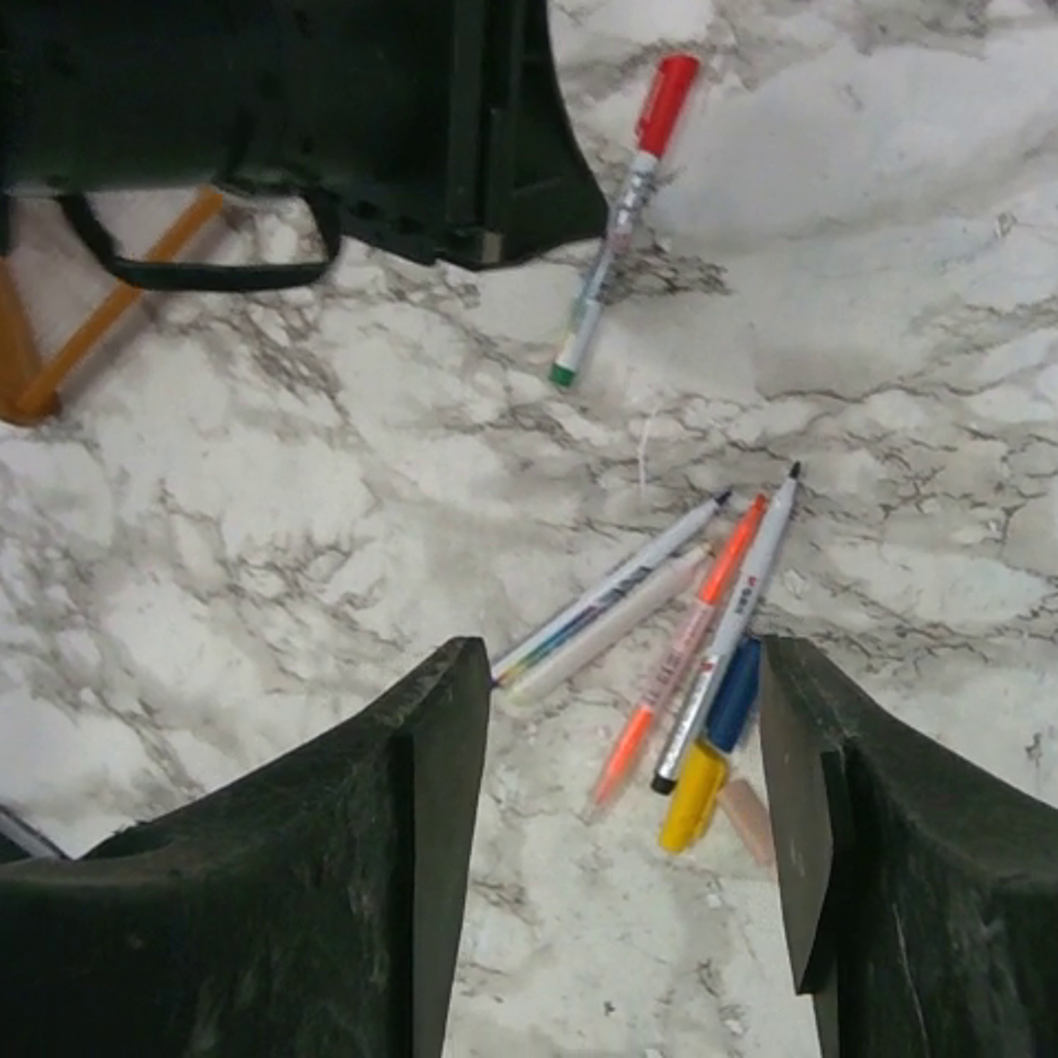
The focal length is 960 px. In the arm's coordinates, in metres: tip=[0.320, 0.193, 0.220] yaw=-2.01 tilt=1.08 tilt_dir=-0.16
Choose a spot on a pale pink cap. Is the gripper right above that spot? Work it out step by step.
Pale pink cap: at (748, 818)
Spot straight below the gripper: (918, 654)
Offset right in the image: about -0.062 m
Offset up in the image: about -0.058 m
Image right, in the arm's axes = (cos(yaw), sin(yaw)) = (cos(-2.01), sin(-2.01)) = (-0.425, -0.905)
Image up, in the arm's axes = (-sin(yaw), cos(yaw)) = (0.905, -0.425)
Move = offset right * image right + offset up * image up = -0.062 * (-0.425, -0.905) + (-0.058) * (0.905, -0.425) = (-0.026, 0.081) m
Goal = tip + move = (0.320, 0.193) + (-0.026, 0.081) = (0.294, 0.274) m
Length of the move = sqrt((-0.026)^2 + 0.081^2) = 0.085 m
Lined up (within 0.02 m)? 0.085 >= 0.02, so no
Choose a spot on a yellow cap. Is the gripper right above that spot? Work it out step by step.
Yellow cap: at (691, 799)
Spot straight below the gripper: (918, 654)
Offset right in the image: about -0.085 m
Offset up in the image: about -0.052 m
Image right, in the arm's axes = (cos(yaw), sin(yaw)) = (cos(-2.01), sin(-2.01)) = (-0.425, -0.905)
Image up, in the arm's axes = (-sin(yaw), cos(yaw)) = (0.905, -0.425)
Move = offset right * image right + offset up * image up = -0.085 * (-0.425, -0.905) + (-0.052) * (0.905, -0.425) = (-0.011, 0.099) m
Goal = tip + move = (0.320, 0.193) + (-0.011, 0.099) = (0.309, 0.292) m
Length of the move = sqrt((-0.011)^2 + 0.099^2) = 0.100 m
Lined up (within 0.02 m)? 0.100 >= 0.02, so no
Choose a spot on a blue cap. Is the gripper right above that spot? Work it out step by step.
Blue cap: at (732, 695)
Spot straight below the gripper: (918, 654)
Offset right in the image: about -0.067 m
Offset up in the image: about -0.014 m
Image right, in the arm's axes = (cos(yaw), sin(yaw)) = (cos(-2.01), sin(-2.01)) = (-0.425, -0.905)
Image up, in the arm's axes = (-sin(yaw), cos(yaw)) = (0.905, -0.425)
Move = offset right * image right + offset up * image up = -0.067 * (-0.425, -0.905) + (-0.014) * (0.905, -0.425) = (0.016, 0.067) m
Goal = tip + move = (0.320, 0.193) + (0.016, 0.067) = (0.336, 0.260) m
Length of the move = sqrt(0.016^2 + 0.067^2) = 0.069 m
Lined up (within 0.02 m)? 0.069 >= 0.02, so no
